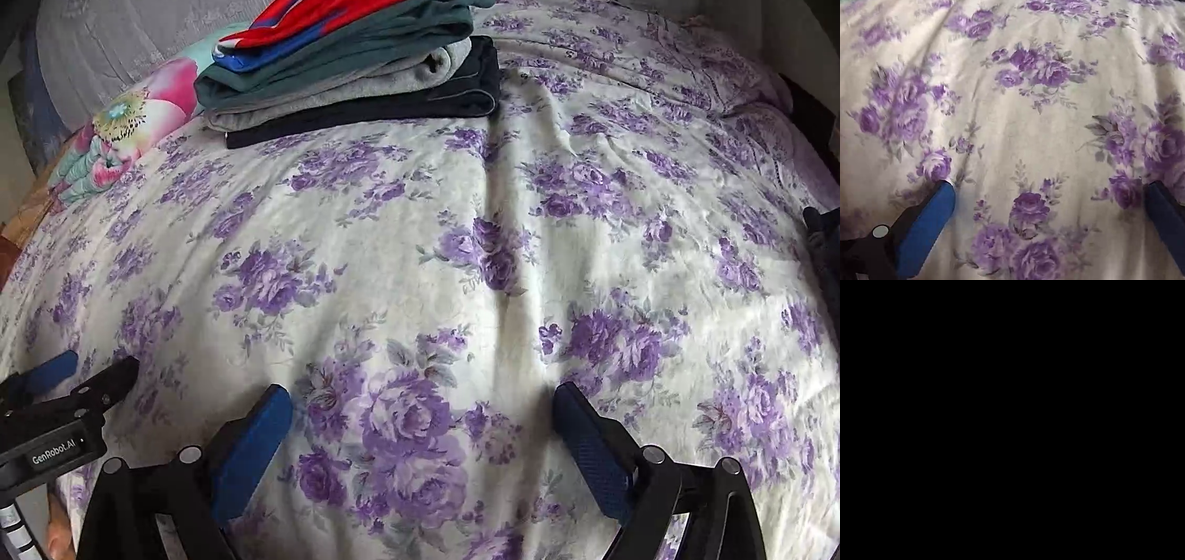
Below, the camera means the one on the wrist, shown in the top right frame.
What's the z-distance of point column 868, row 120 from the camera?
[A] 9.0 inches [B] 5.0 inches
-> [B]
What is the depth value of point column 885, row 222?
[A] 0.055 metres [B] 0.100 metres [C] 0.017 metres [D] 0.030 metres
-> [B]
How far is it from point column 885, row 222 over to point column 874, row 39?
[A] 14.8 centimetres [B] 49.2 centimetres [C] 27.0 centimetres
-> [A]
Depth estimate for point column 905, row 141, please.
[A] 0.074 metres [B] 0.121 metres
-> [B]
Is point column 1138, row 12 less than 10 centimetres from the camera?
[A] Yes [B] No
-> [B]
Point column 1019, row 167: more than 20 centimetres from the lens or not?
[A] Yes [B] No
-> [B]
